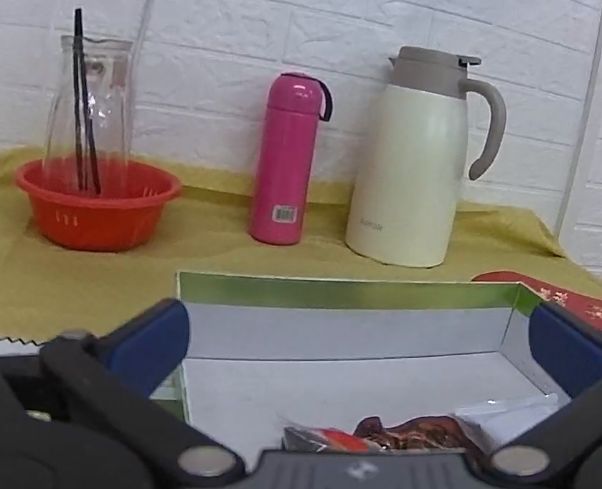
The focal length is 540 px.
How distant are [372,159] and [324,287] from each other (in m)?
0.29

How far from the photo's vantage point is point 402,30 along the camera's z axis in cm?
65.0

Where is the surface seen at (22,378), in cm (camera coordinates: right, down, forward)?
(-5.1, 2.6, 8.6)

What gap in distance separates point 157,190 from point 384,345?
0.33 meters

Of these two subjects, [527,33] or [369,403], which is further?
[527,33]

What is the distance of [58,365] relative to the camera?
0.09 metres

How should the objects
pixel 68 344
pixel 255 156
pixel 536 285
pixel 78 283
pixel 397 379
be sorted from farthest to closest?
pixel 255 156 → pixel 536 285 → pixel 78 283 → pixel 397 379 → pixel 68 344

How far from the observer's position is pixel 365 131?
2.265ft

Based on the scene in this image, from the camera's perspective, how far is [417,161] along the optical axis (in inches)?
23.51

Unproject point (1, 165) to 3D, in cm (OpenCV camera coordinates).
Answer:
(-38.6, -8.7, 60.3)

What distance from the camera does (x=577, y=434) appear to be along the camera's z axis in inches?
2.50

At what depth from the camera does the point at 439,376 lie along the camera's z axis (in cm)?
39.5

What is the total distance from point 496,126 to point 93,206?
1.420 ft

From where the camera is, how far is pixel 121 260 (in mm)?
504

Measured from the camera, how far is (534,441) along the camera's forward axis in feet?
0.21

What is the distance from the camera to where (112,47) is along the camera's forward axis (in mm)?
470

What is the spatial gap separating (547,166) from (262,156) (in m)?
0.45

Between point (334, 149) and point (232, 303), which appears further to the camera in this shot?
point (334, 149)

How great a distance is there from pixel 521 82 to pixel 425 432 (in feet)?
1.93

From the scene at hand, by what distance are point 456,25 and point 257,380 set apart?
1.791 ft

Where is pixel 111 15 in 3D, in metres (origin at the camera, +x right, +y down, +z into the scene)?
(-0.239, -0.269, 0.580)

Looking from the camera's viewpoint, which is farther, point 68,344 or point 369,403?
point 369,403

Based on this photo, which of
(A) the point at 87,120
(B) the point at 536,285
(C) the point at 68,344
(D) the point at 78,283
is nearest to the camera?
(C) the point at 68,344
